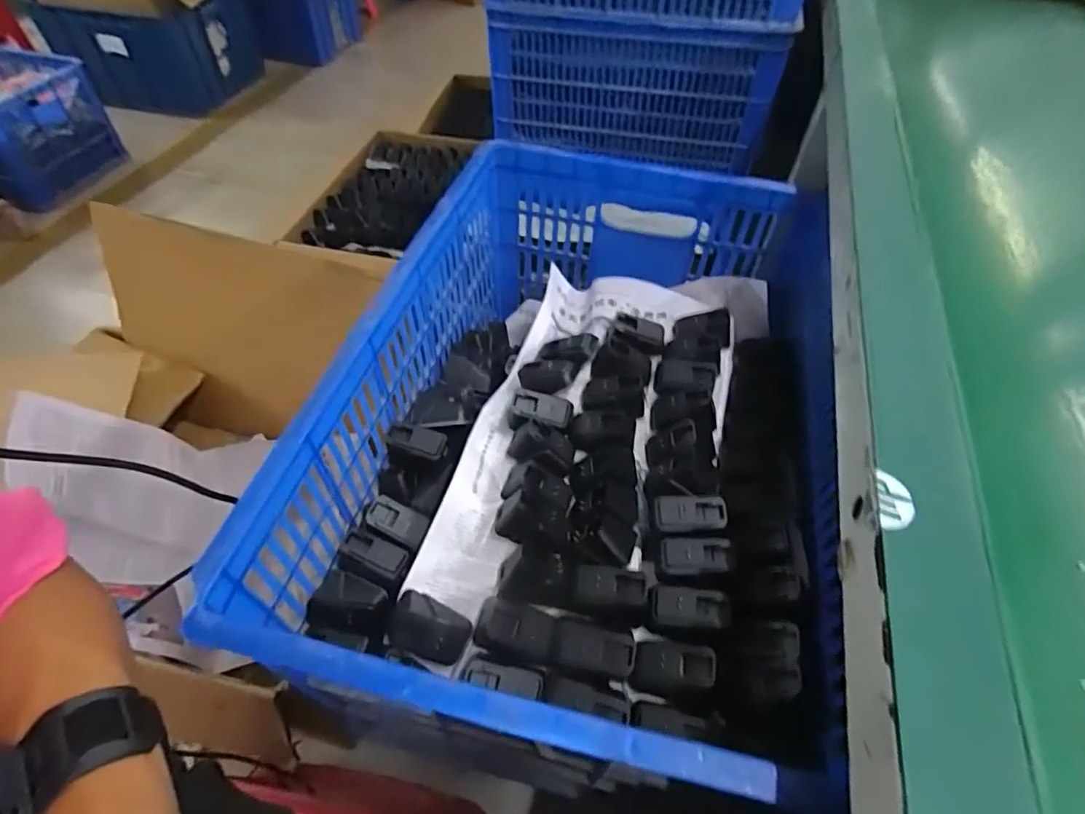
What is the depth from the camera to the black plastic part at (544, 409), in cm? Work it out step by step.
Edges: (509, 409), (573, 410)
Actual span across the view ≈ 6.8 cm
Span in the image = sqrt((573 - 509)^2 + (410 - 409)^2) = 64 px
Focal length ≈ 560 px
Distance = focal length * actual span / span in the image = 560 * 6.8 / 64 = 59.5 cm
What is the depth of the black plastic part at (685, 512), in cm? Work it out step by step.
Edges: (653, 514), (727, 514)
Actual span across the view ≈ 6.8 cm
Span in the image = 727 - 653 = 74 px
Distance = focal length * actual span / span in the image = 560 * 6.8 / 74 = 51.5 cm
